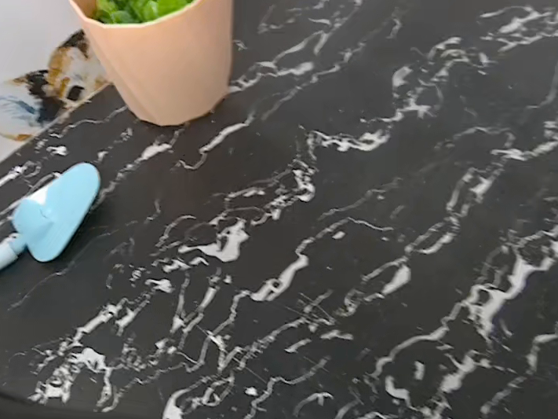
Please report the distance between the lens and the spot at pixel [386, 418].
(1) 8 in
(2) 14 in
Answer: 2
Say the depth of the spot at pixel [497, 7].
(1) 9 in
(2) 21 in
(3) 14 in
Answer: 2
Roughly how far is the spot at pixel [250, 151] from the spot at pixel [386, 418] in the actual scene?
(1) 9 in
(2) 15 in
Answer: 1
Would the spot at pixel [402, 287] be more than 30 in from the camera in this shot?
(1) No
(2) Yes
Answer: 1
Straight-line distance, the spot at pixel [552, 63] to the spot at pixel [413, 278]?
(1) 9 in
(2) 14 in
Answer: 1
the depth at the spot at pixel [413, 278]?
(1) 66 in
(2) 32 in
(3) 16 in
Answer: 3
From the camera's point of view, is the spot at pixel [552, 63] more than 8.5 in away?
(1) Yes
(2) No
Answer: 1
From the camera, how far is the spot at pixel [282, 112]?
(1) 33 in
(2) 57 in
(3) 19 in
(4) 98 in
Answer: 3
